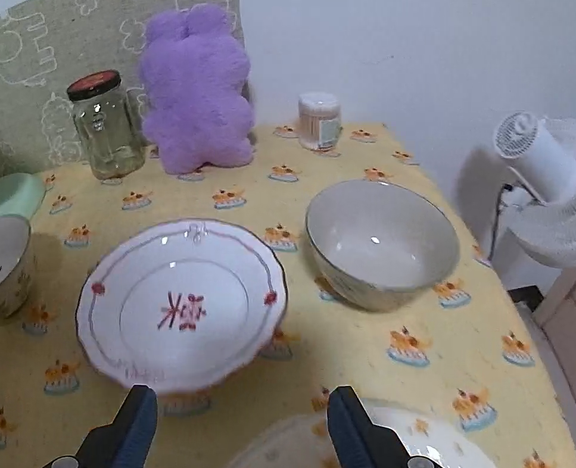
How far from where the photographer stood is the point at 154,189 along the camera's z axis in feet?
1.426

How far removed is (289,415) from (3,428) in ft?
0.809

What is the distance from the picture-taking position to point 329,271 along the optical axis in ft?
0.874

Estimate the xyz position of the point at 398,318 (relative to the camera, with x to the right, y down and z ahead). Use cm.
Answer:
(9.8, 7.0, 30.5)

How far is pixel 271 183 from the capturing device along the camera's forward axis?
0.442 metres

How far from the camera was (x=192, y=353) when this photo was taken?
268 mm

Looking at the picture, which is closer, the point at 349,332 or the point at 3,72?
the point at 349,332

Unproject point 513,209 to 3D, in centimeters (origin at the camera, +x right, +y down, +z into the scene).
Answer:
(40.2, -6.2, 56.7)

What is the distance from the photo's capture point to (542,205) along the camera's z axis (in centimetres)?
53.4

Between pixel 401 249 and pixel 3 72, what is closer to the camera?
pixel 401 249

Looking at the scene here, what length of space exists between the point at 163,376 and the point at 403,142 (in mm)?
565

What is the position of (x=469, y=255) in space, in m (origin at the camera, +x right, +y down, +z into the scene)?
(0.198, 0.016, 0.365)

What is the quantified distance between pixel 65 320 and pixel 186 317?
0.125 m

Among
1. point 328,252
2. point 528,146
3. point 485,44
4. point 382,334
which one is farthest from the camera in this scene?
point 485,44

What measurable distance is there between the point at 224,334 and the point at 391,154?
35.4 centimetres

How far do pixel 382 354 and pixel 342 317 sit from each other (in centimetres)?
4.8

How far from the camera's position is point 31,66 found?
392mm

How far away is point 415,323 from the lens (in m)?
0.302

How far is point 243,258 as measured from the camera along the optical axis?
32.4cm

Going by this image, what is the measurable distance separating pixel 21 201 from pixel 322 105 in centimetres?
42.5

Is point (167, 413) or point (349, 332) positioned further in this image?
point (349, 332)

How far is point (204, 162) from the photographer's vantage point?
1.510ft

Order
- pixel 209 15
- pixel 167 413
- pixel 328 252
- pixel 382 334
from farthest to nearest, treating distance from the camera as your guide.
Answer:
pixel 209 15, pixel 328 252, pixel 382 334, pixel 167 413
